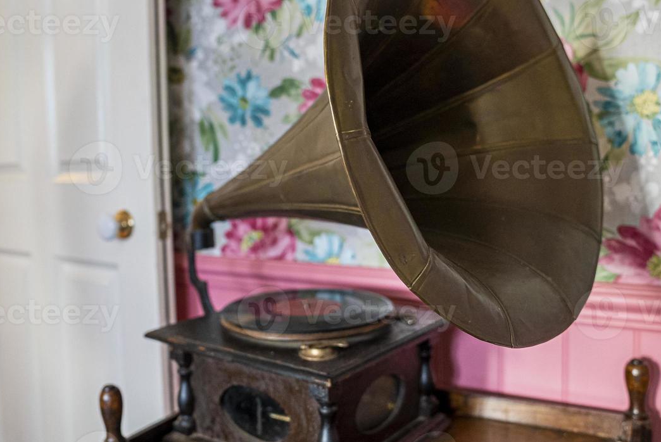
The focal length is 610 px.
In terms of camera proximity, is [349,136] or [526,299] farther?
[526,299]

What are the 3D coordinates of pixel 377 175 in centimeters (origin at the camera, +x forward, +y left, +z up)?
(67, -5, 5)

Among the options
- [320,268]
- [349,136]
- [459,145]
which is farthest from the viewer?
[320,268]

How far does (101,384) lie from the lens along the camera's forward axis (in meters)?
1.53

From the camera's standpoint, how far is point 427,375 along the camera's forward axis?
3.67ft

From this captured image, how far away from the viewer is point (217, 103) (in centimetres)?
146

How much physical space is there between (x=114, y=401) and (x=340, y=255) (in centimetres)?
55

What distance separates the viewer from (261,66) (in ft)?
4.55

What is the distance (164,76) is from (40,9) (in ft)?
1.50

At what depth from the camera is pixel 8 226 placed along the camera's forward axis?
170cm

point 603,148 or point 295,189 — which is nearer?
point 295,189

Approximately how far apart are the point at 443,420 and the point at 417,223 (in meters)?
0.38

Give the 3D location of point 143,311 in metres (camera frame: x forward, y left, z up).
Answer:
(1.42, 0.44, -0.21)

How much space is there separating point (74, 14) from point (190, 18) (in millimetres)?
289

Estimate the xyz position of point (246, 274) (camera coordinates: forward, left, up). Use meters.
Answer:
(1.45, 0.20, -0.13)

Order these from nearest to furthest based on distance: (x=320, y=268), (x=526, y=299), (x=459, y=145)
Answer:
(x=526, y=299) → (x=459, y=145) → (x=320, y=268)

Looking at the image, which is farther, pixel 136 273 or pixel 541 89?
pixel 136 273

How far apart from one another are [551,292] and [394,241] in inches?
12.2

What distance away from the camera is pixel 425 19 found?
2.98 ft

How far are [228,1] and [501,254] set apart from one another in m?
0.91

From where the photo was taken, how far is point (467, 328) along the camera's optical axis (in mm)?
706

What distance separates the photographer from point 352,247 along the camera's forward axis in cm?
133

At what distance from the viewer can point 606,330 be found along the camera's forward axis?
1115 mm
